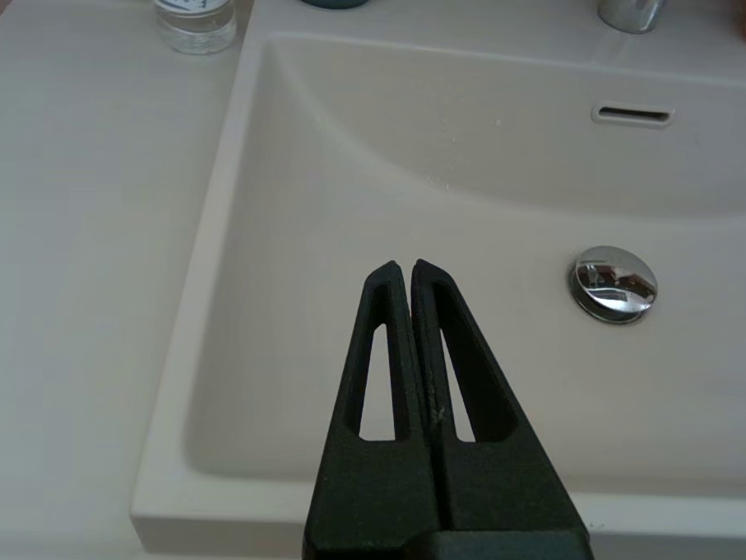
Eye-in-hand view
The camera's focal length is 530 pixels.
Q1. Suppose the fingers open to 5.2 cm. Is the chrome drain plug narrow enough to slip between them?
A1. No

Q2. Getting the basin at (422,142) to the chrome drain plug means moving it which way on screen, right or left?
A2. right

Q3. Toward the chrome drain plug in the image: is the basin at (422,142) moved up or down?
A3. down

